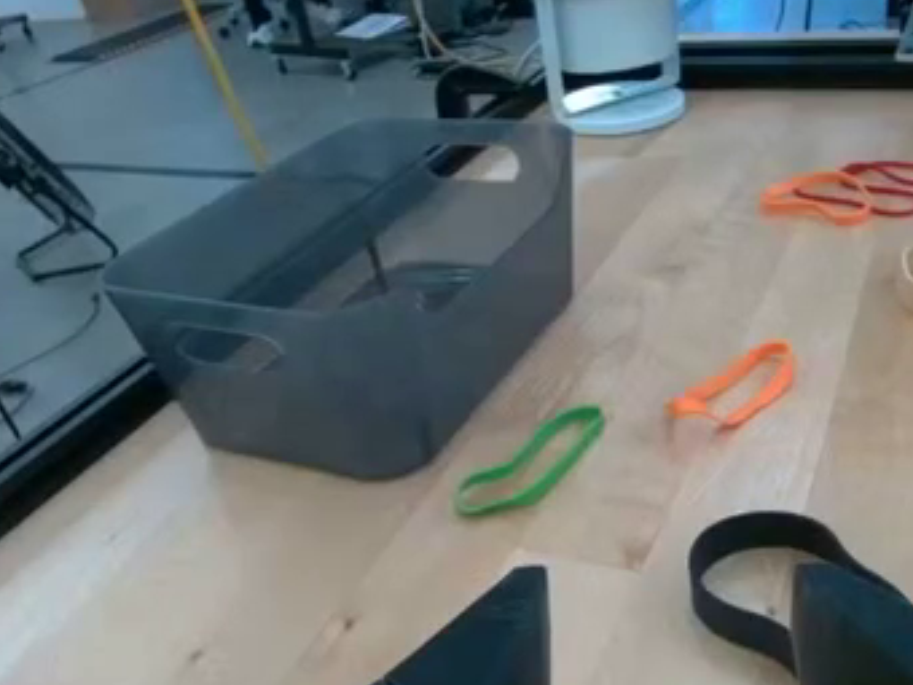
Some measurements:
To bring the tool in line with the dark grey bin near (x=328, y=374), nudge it left.
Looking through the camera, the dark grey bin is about 31.7 centimeters away.
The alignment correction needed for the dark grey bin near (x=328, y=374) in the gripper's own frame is 10.4 centimeters to the left and 3.1 centimeters down.
